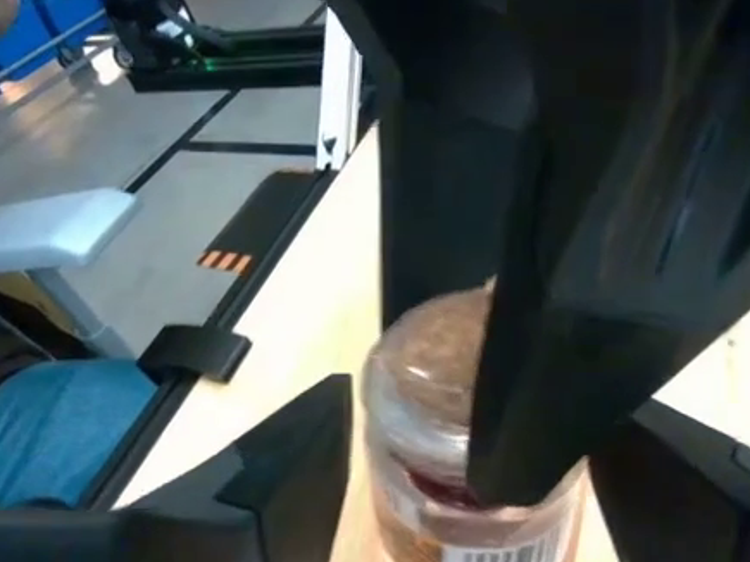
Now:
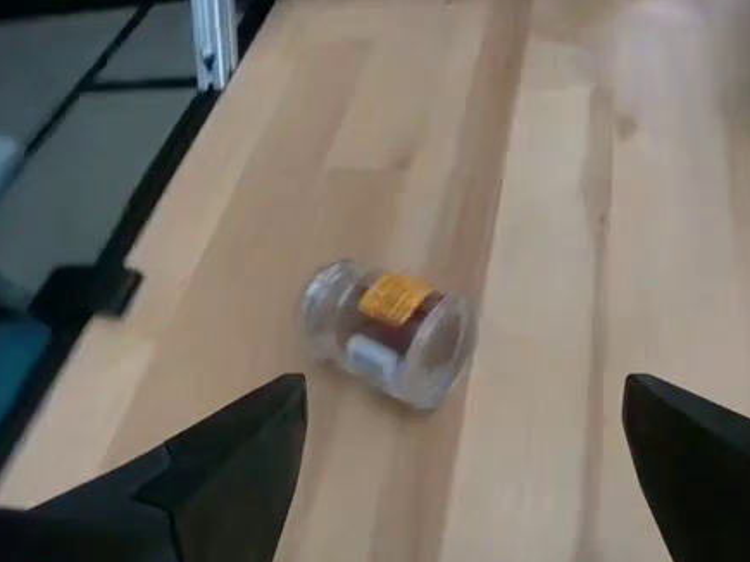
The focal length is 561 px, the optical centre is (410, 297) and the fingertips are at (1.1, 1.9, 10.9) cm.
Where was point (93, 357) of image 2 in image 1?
[198, 414]
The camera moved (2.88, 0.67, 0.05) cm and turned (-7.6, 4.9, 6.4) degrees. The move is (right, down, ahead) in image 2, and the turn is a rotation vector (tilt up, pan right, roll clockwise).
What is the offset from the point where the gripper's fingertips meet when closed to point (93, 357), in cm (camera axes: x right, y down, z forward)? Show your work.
Match in image 1: (198, 414)
Lens distortion: small
With the camera's turn undone = (198, 414) rotated by (7.6, -4.9, -6.4) degrees = (157, 367)
Parallax in x = 157 − 93 = 64 px
Pixels from centre = 157 − 410 = -253 px
Depth = (focal length × move right − pixels from centre × move ahead) ÷ parallax = (561 × 2.88 − (-253) × 0.05) ÷ 64 = (1615.68 − (-12.65)) ÷ 64 = 1628.33 ÷ 64 = 25.4 cm
Right of the camera ≈ -14.5 cm
Down from the camera ≈ 2.8 cm
Offset = (right, down, depth) − fingertips = (-14.5, 2.8, 25.4) − (1.1, 1.9, 10.9) = (-15.6, 0.9, 14.5) cm
Would closing now pinch that exact spot? no
